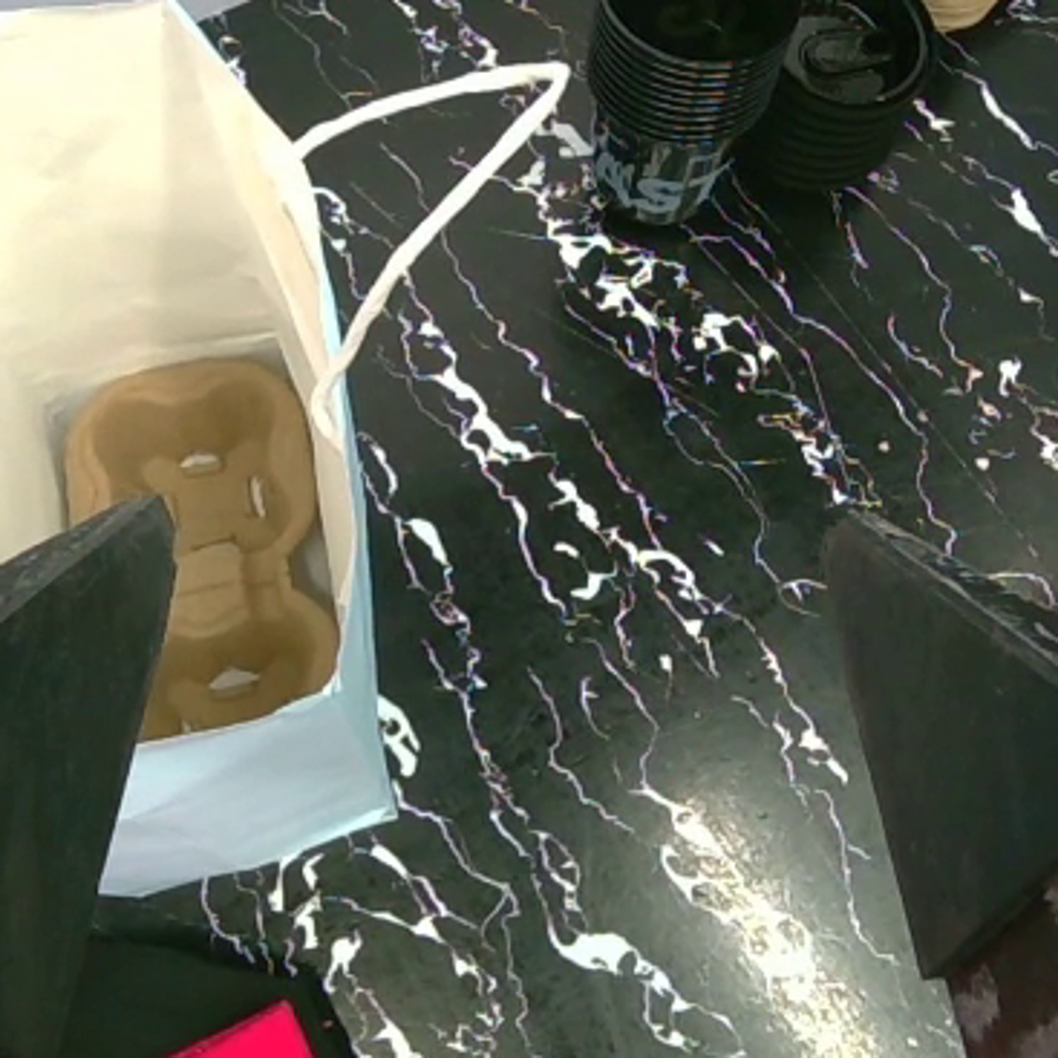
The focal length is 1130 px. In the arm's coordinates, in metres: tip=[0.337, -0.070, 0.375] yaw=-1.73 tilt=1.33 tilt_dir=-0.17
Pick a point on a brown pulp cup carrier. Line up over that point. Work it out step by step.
Brown pulp cup carrier: pixel (209, 433)
Spot straight below the gripper: (486, 829)
Error right in the image ≈ -0.132 m
Error up in the image ≈ 0.169 m
Image right, in the arm's axes = (cos(yaw), sin(yaw)) = (cos(-1.73), sin(-1.73)) = (-0.159, -0.987)
Image up, in the arm's axes = (-sin(yaw), cos(yaw)) = (0.987, -0.159)
Move = error right · image right + error up · image up = -0.132 · (-0.159, -0.987) + 0.169 · (0.987, -0.159) = (0.188, 0.103) m
Goal = tip + move = (0.337, -0.070) + (0.188, 0.103) = (0.525, 0.033) m
Distance to move = √(0.188² + 0.103²) = 0.214 m
Lined up already (within 0.02 m)? 0.214 ≥ 0.02, so no
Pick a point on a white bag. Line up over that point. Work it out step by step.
White bag: pixel (4, 211)
Spot straight below the gripper: (486, 829)
Error right in the image ≈ -0.166 m
Error up in the image ≈ 0.174 m
Image right, in the arm's axes = (cos(yaw), sin(yaw)) = (cos(-1.73), sin(-1.73)) = (-0.159, -0.987)
Image up, in the arm's axes = (-sin(yaw), cos(yaw)) = (0.987, -0.159)
Move = error right · image right + error up · image up = -0.166 · (-0.159, -0.987) + 0.174 · (0.987, -0.159) = (0.198, 0.136) m
Goal = tip + move = (0.337, -0.070) + (0.198, 0.136) = (0.535, 0.066) m
Distance to move = √(0.198² + 0.136²) = 0.240 m
Lined up already (within 0.02 m)? 0.240 ≥ 0.02, so no
